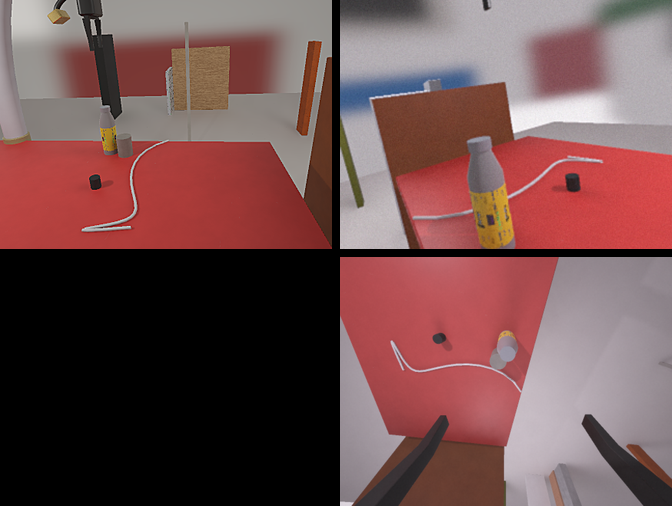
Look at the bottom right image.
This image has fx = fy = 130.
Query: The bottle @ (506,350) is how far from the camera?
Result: Roughly 24.1 cm
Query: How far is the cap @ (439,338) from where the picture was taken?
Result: Roughly 34.9 cm
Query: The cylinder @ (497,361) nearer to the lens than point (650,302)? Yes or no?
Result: Yes
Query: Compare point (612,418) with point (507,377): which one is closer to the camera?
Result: Point (507,377)
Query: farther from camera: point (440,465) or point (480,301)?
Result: Point (440,465)
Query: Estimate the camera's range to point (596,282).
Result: Roughly 104.6 cm
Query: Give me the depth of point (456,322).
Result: Roughly 35.4 cm
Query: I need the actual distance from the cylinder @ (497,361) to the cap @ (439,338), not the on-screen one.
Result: Roughly 16.9 cm
